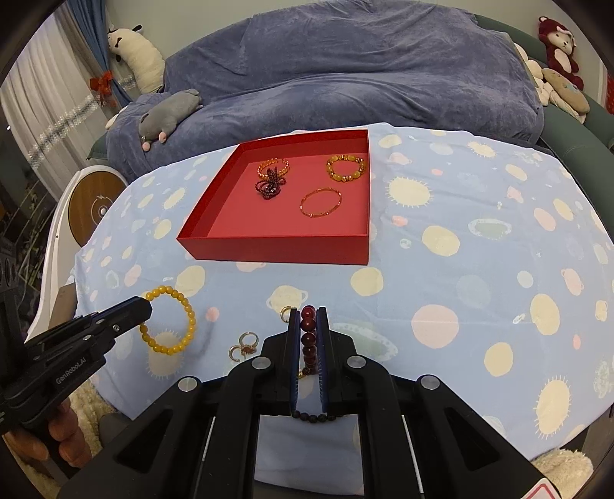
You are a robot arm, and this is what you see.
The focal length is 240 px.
The z-distance from the camera to the spot at pixel <192, 189> is forty-four centimetres.
The distance separating the spot at pixel <195, 406> and the spot at pixel <486, 261> is roughly twenty-nine centimetres.
Between the spot at pixel <478, 124> and the spot at pixel <486, 261>, the object deeper in the scene is the spot at pixel <478, 124>.
In camera coordinates, the spot at pixel <221, 115> has a depth of eighty-nine centimetres.
The spot at pixel <156, 220> has a depth from the camera of forty-one centimetres.
